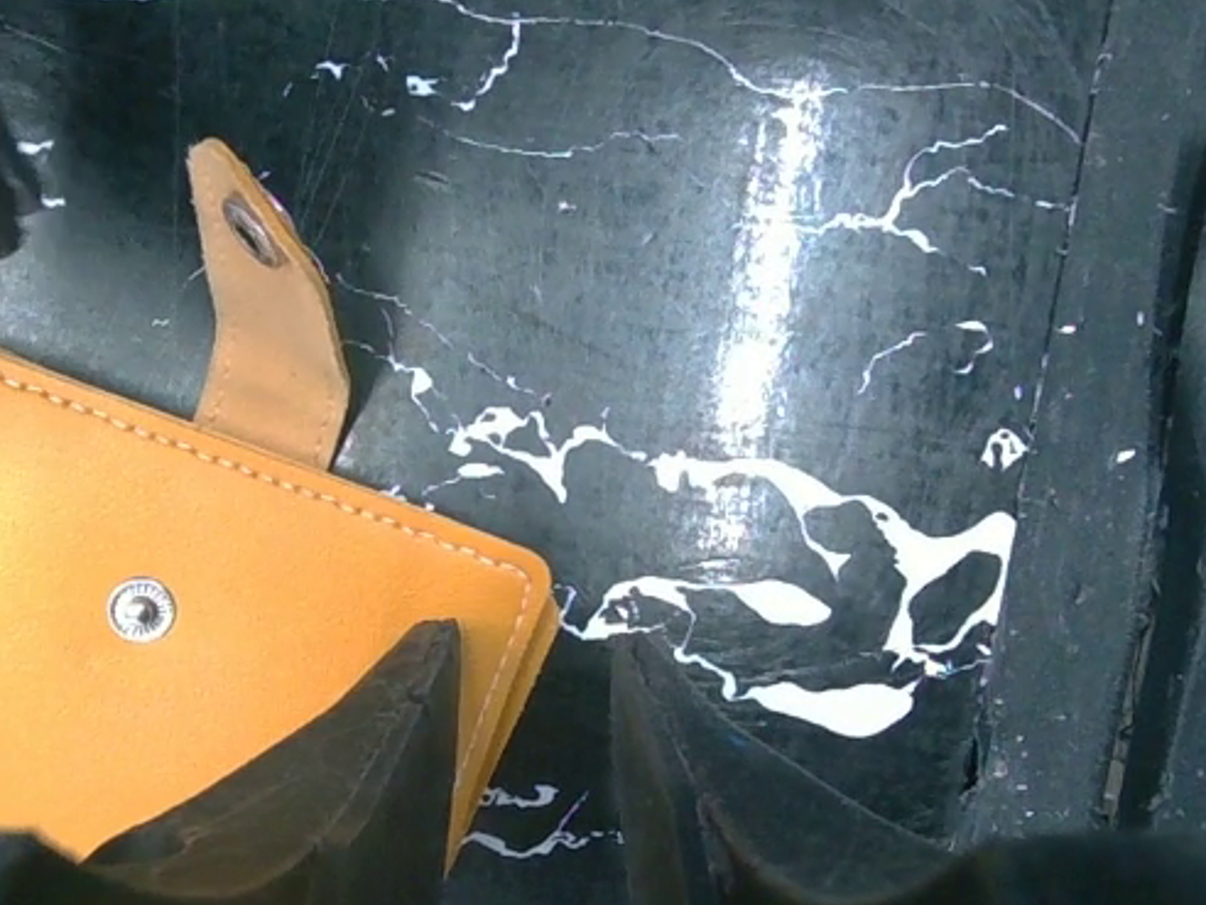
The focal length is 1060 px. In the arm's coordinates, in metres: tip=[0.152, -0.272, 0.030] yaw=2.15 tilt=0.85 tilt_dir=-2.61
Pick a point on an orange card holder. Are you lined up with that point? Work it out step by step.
Orange card holder: pixel (57, 589)
Where the gripper would land if lowered vertically: (529, 652)
Offset right in the picture ≈ -0.064 m
Offset up in the picture ≈ 0.010 m
Picture right, in the arm's axes = (cos(yaw), sin(yaw)) = (cos(2.15), sin(2.15)) = (-0.547, 0.837)
Picture up, in the arm's axes = (-sin(yaw), cos(yaw)) = (-0.837, -0.547)
Move = offset right × picture right + offset up × picture up = -0.064 × (-0.547, 0.837) + 0.010 × (-0.837, -0.547) = (0.027, -0.059) m
Target = tip + move = (0.152, -0.272) + (0.027, -0.059) = (0.179, -0.331) m
Length of the move = √(0.027² + (-0.059)²) = 0.065 m
Lined up (within 0.02 m)? 0.065 ≥ 0.02, so no
